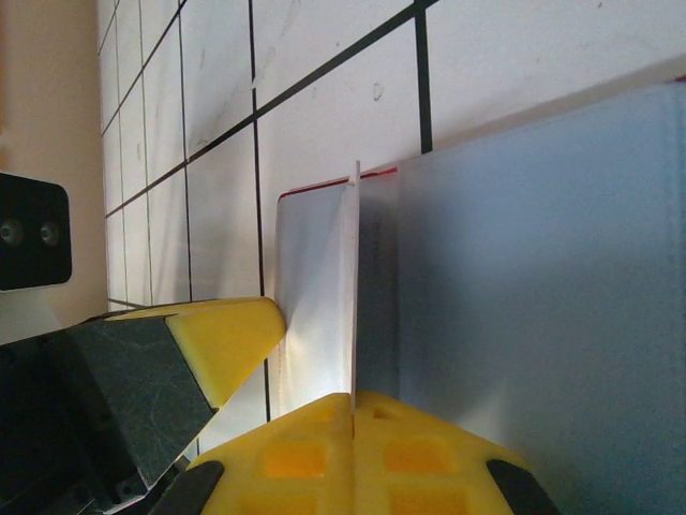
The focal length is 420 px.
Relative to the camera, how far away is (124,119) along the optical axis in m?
0.410

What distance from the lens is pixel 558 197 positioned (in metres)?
0.086

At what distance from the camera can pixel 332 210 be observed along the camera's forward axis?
5.50 inches

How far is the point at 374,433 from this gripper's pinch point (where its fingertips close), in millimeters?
22

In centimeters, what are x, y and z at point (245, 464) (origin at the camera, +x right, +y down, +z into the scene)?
(-1.5, 3.1, 6.4)

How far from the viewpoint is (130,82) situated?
388mm

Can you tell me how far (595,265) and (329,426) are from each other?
58 mm

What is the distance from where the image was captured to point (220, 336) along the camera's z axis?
0.141 m

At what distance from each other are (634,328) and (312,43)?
13.8 cm

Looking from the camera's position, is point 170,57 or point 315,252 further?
point 170,57

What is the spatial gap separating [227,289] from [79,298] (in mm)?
433

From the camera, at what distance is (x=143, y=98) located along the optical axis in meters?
0.351

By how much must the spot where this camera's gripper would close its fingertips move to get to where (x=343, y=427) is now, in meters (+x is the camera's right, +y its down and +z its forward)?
(-0.002, -0.005, -0.019)

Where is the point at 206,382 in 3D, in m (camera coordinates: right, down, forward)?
(-0.043, 0.038, 0.134)

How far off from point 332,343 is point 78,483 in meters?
0.097

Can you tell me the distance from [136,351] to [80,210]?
51.2cm

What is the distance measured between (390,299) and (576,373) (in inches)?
2.10

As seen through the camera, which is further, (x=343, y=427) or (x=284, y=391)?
(x=284, y=391)

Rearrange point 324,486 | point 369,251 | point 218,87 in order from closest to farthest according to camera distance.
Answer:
point 324,486
point 369,251
point 218,87

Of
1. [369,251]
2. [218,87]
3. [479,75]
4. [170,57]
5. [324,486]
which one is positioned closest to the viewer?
[324,486]

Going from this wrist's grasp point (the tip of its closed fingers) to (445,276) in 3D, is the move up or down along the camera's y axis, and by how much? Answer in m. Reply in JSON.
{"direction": "up", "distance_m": 0.031}

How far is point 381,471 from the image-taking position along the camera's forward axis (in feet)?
0.200

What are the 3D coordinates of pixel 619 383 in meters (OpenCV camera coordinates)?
(0.051, 0.022, 0.077)

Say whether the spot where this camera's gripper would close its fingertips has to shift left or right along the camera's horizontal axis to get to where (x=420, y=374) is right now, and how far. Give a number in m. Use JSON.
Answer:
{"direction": "right", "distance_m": 0.019}

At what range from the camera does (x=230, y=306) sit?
0.148 meters

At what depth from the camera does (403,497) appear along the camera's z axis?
5.8cm

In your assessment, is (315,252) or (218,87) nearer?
(315,252)
